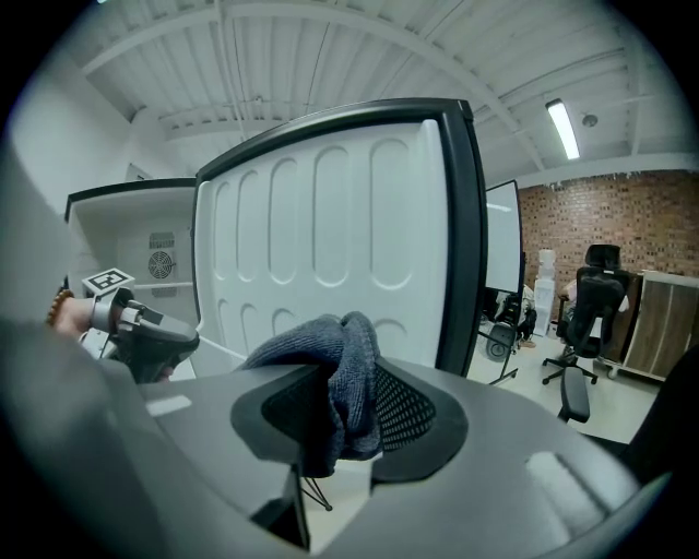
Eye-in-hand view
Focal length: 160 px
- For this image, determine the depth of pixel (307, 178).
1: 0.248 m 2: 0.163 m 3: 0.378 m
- 2
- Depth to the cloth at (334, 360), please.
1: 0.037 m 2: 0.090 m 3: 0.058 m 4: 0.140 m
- 2
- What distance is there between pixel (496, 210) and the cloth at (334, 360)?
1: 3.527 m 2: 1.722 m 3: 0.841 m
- 2
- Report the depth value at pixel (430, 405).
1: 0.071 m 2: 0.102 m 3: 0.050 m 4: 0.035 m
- 3
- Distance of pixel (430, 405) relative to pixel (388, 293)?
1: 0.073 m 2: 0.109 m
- 2
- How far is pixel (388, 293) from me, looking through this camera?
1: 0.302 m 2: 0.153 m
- 2
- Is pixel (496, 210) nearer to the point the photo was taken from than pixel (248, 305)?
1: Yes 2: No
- 2
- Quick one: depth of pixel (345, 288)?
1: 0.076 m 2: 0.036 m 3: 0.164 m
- 3
